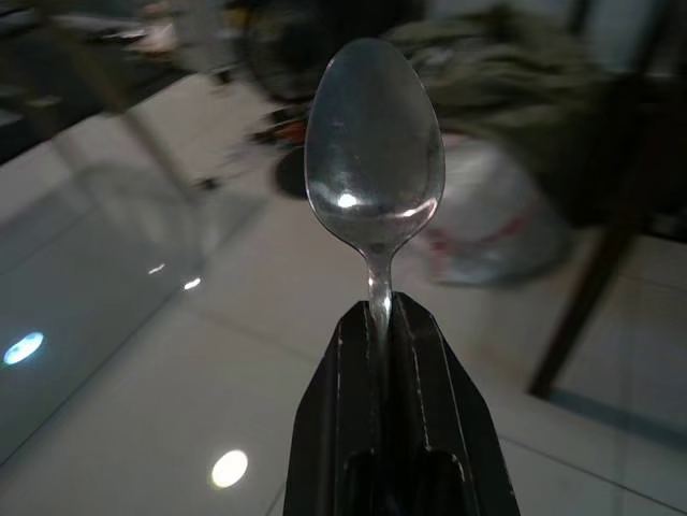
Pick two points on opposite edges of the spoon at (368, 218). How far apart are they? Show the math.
Real size ≈ 3.2 cm
Opposite edges: (318, 218), (430, 218)
Apparent size = 430 - 318 = 112 px
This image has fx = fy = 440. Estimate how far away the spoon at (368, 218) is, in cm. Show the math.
Distance = focal length * real size / apparent size = 440 * 3.2 / 112 = 12.6 cm
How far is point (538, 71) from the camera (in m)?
1.06
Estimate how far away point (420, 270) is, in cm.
115.4
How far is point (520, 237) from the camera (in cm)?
108.0
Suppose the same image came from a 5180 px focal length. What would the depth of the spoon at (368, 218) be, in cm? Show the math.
Distance = focal length * real size / apparent size = 5180 * 3.2 / 112 = 148.0 cm
